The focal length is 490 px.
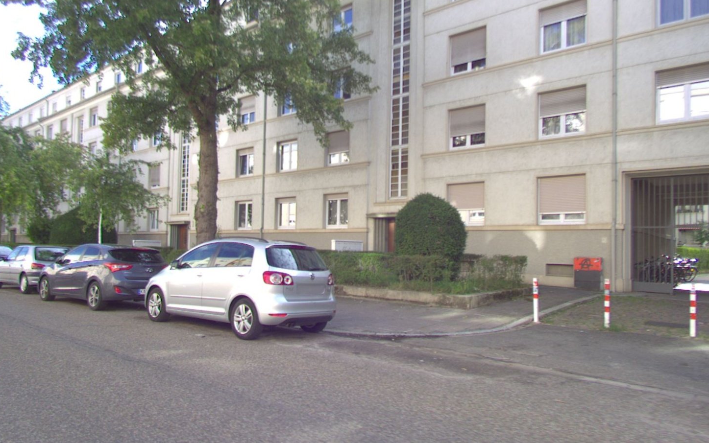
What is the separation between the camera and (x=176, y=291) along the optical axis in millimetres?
8618

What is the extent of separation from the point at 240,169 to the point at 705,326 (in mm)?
24091

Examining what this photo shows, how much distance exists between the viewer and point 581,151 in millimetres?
16909

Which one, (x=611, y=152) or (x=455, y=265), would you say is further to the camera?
(x=611, y=152)

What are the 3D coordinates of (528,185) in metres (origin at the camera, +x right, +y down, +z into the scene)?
(6.27, -1.25, 18.00)

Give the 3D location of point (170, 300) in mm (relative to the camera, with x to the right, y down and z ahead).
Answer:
(-3296, 1380, 8604)

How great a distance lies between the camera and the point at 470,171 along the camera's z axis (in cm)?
1936

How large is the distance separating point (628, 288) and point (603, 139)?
4784 mm

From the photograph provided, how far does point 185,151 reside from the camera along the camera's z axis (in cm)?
3451

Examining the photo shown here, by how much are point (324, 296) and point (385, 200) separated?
14.6 m

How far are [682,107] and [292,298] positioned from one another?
48.4 feet

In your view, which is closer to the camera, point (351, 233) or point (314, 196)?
point (351, 233)

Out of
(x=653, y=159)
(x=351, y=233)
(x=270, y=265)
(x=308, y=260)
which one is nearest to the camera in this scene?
(x=270, y=265)

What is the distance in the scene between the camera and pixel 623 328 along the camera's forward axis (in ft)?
30.7

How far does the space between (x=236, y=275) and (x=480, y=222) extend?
13592 millimetres

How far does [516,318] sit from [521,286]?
436cm

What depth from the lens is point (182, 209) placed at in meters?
33.5

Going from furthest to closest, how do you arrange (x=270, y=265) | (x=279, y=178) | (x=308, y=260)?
(x=279, y=178), (x=308, y=260), (x=270, y=265)

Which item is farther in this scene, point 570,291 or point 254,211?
point 254,211

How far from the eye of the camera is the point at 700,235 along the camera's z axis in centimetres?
4176

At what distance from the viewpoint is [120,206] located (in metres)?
23.9

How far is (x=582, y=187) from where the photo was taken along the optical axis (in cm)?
1702

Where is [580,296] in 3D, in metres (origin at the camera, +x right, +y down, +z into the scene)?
(6.46, 2.09, 14.30)
